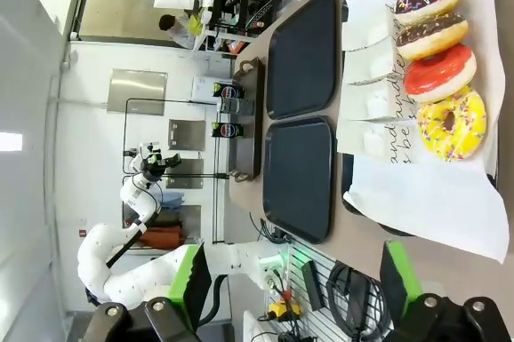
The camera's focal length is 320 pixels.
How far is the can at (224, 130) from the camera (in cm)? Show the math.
Physical size ≈ 10.8 cm
Endpoints: (212, 130), (243, 130)
Apparent size = 243 - 212 = 31 px
Distance from the camera = focal length × physical size / apparent size = 320 × 10.8 / 31 = 111.5 cm
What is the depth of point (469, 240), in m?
0.307
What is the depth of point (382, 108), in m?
0.417
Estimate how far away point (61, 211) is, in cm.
337.8
